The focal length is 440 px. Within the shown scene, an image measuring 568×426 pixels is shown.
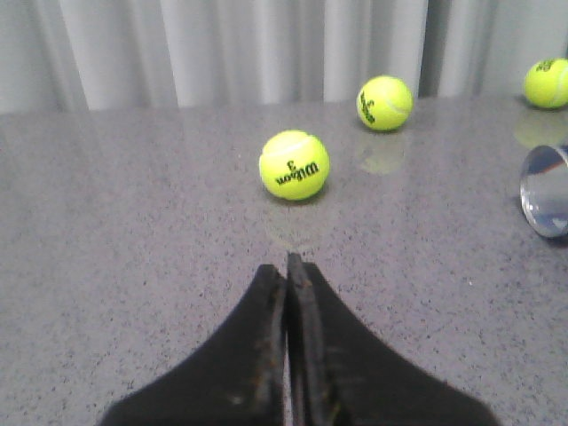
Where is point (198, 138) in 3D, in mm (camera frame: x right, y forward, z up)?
(-109, 555, 71)

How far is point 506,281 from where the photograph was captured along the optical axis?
0.317 m

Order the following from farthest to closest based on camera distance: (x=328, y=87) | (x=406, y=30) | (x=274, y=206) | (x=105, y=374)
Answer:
1. (x=328, y=87)
2. (x=406, y=30)
3. (x=274, y=206)
4. (x=105, y=374)

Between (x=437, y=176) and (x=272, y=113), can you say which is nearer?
(x=437, y=176)

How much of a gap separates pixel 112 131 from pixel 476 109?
48.9 centimetres

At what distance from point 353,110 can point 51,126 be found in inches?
16.53

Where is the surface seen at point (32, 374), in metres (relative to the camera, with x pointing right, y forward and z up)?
(-0.154, 0.269, -0.110)

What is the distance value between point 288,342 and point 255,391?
0.154 feet

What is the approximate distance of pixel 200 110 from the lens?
0.645 m

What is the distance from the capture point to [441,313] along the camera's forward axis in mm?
294

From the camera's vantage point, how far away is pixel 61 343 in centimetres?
28.9

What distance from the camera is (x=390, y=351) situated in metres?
0.070

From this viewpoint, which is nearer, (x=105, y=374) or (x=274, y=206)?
(x=105, y=374)

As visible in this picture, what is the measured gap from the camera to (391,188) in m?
0.431

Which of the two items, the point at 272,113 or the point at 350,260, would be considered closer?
the point at 350,260

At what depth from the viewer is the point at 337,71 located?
617 mm

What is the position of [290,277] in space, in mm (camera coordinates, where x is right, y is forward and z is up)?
(1, 104, -20)

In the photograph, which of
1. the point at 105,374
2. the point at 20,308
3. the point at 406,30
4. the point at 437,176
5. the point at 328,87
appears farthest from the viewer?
the point at 328,87

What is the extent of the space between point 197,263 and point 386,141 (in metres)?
0.285

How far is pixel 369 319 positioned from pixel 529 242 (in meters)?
0.158

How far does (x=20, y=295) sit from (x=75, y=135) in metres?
0.305

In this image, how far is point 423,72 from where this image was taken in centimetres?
64.4

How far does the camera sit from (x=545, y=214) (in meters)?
0.371
